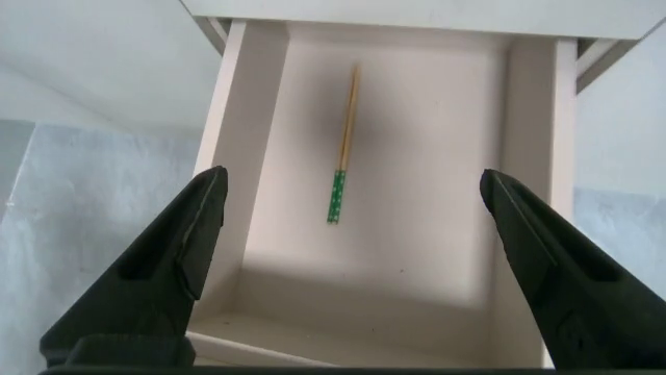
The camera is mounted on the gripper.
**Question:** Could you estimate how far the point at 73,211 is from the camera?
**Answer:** It's 0.94 m away.

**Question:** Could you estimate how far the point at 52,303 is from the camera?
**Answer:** It's 0.91 m away.

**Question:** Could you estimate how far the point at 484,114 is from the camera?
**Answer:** It's 0.38 m away.

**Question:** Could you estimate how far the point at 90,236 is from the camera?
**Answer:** It's 0.92 m away.

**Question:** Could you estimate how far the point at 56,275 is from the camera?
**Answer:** It's 0.92 m away.

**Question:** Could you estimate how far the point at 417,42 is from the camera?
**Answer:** It's 0.41 m away.

